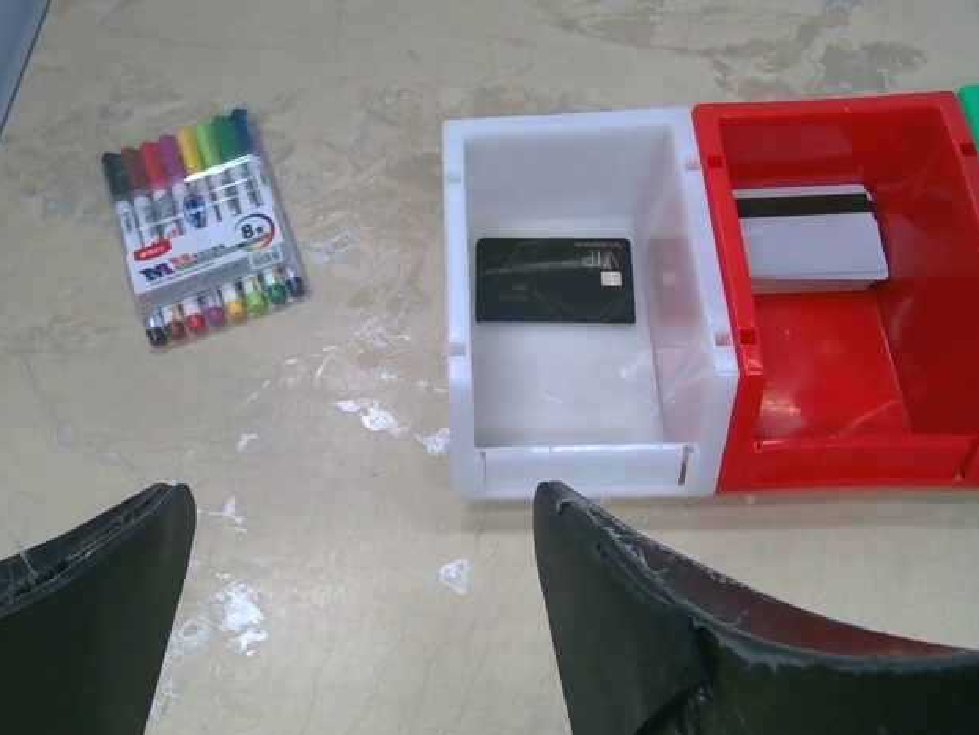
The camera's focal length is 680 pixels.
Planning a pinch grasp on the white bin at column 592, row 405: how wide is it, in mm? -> 118 mm
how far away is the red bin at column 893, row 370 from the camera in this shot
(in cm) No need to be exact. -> 35 cm
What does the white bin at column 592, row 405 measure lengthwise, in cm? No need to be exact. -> 18 cm
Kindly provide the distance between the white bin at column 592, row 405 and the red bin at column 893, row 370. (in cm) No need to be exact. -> 15 cm
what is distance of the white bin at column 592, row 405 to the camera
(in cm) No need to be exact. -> 36 cm
